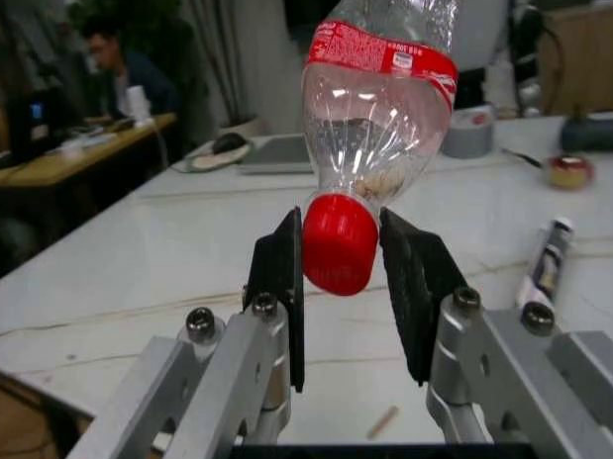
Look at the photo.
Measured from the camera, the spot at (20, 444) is one hundred thirty-three centimetres away.
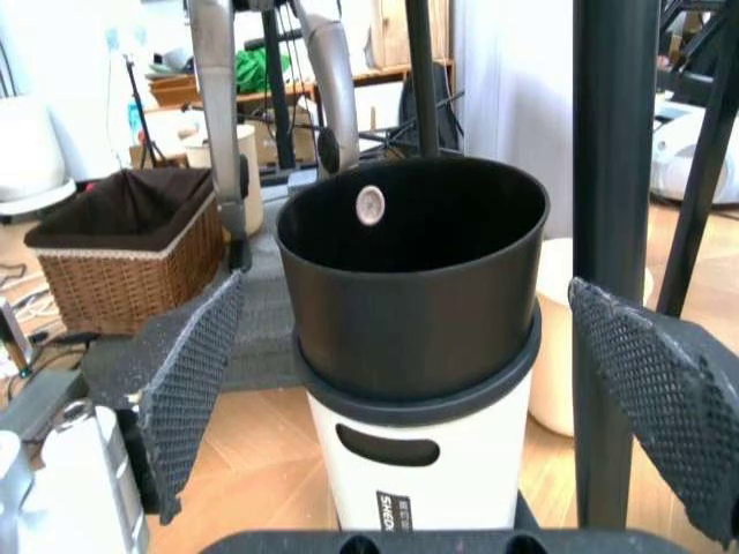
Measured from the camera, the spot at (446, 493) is thirty centimetres away.
